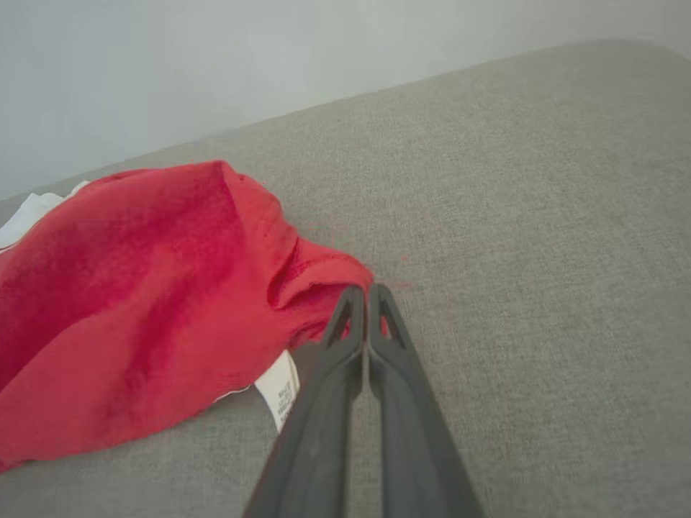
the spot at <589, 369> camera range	13 cm
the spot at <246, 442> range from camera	15 cm
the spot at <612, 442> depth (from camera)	11 cm
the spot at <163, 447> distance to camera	16 cm
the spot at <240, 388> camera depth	16 cm
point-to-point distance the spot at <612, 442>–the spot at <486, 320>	7 cm
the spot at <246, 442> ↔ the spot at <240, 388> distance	2 cm
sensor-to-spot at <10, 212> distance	42 cm
